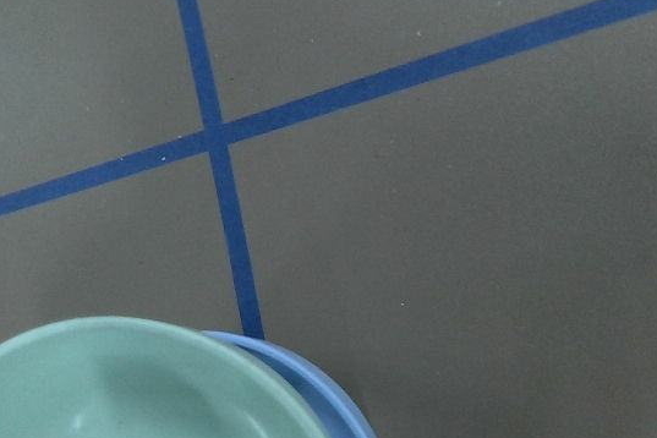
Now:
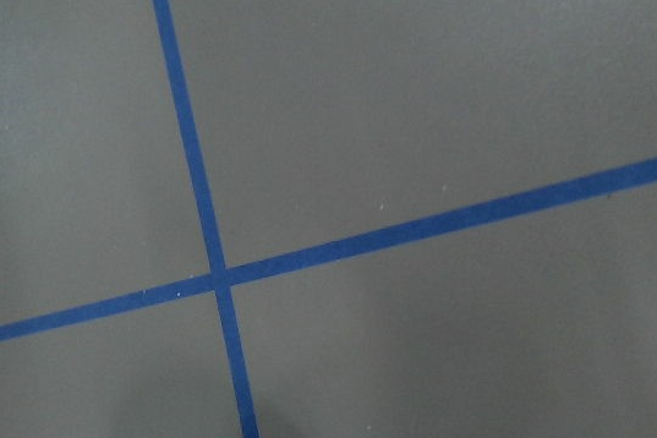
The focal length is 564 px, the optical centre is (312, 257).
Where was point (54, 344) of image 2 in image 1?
[10, 231]
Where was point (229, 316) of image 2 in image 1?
[226, 180]
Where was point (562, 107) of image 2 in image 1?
out of view
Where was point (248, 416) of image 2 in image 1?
[249, 301]
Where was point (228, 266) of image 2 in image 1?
[225, 120]
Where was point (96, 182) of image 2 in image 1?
[65, 33]
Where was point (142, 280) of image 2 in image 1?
[120, 146]
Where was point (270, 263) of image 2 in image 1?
[279, 112]
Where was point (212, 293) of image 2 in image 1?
[205, 154]
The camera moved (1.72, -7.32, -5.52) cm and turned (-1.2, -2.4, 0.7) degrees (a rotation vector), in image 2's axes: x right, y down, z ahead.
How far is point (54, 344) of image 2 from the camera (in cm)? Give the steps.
Same point in image 1: (10, 231)
Lens distortion: small
With the camera's turn undone = (10, 231) rotated by (1.2, 2.4, -0.7) degrees = (39, 223)
Shift in y = 223 − 344 = -121 px
Pixels from centre = 223 − 257 = -34 px
Depth = (focal length × move down − pixels from centre × move ahead) ÷ shift = (564 × (-7.32) − (-34) × (-5.52)) ÷ (-121) = (-4128.48 − 187.68) ÷ (-121) = -4316.16 ÷ (-121) = 35.7 cm
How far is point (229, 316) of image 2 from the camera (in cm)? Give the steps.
Same point in image 1: (226, 180)
Lens distortion: small
With the camera's turn undone = (226, 180) rotated by (1.2, 2.4, -0.7) degrees = (249, 169)
Shift in y = 169 − 316 = -147 px
Pixels from centre = 169 − 257 = -88 px
Depth = (focal length × move down − pixels from centre × move ahead) ÷ shift = (564 × (-7.32) − (-88) × (-5.52)) ÷ (-147) = (-4128.48 − 485.76) ÷ (-147) = -4614.24 ÷ (-147) = 31.4 cm
